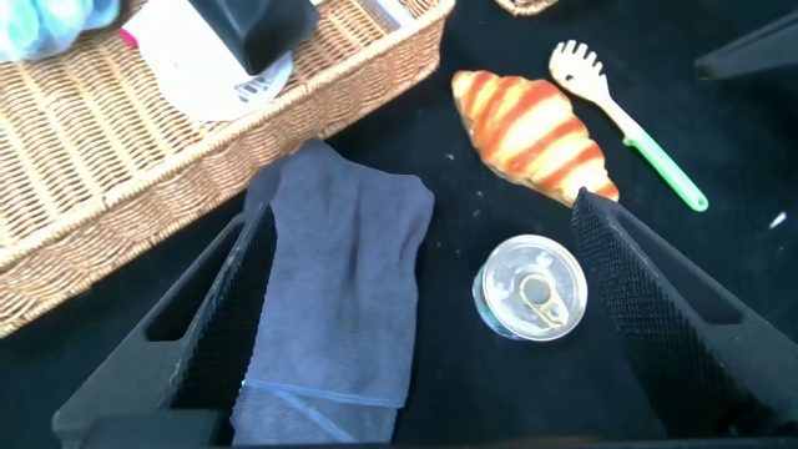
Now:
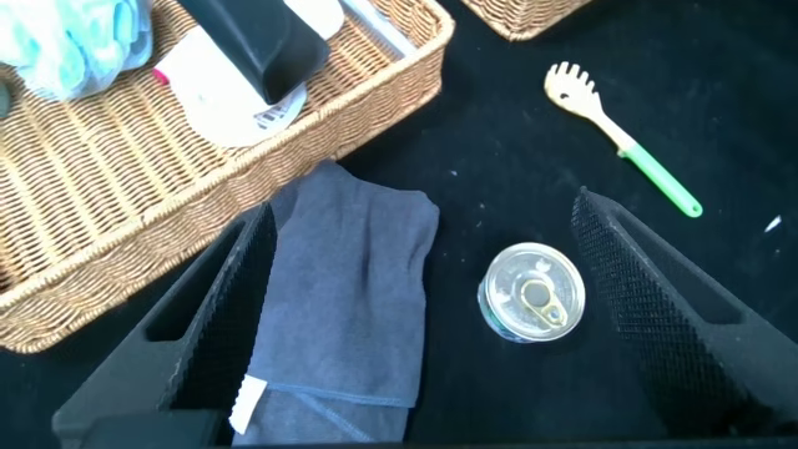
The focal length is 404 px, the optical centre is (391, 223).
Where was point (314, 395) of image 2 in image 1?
[296, 394]
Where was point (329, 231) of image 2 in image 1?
[315, 217]
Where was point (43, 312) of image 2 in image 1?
out of view
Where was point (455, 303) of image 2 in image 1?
[449, 297]
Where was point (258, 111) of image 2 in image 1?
[239, 82]
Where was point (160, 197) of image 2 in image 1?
[128, 174]
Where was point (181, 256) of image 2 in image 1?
[152, 240]
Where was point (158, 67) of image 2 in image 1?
[127, 28]
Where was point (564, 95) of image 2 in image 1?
[569, 76]
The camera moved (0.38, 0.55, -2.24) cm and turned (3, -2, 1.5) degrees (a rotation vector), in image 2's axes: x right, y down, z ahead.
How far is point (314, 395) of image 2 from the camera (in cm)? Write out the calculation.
Match in image 1: (296, 394)
Lens distortion: small
With the camera's turn undone = (296, 394) rotated by (-3, 2, -1.5) degrees = (314, 420)
Disparity in y = 420 - 395 = 25 px
Pixels from centre = 420 - 223 = 197 px
Depth = (focal length × move down - pixels from centre × move ahead) / disparity = (404 × 0.55 - 197 × (-2.24)) / 25 = (222.2 - (-441.28)) / 25 = 663.48 / 25 = 26.5 cm
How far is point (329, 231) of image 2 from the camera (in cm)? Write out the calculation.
Match in image 1: (315, 217)
Lens distortion: small
With the camera's turn undone = (315, 217) rotated by (-3, 2, -1.5) degrees = (330, 240)
Disparity in y = 240 - 231 = 9 px, too small to triangulate
Depth ≈ 29.2 cm
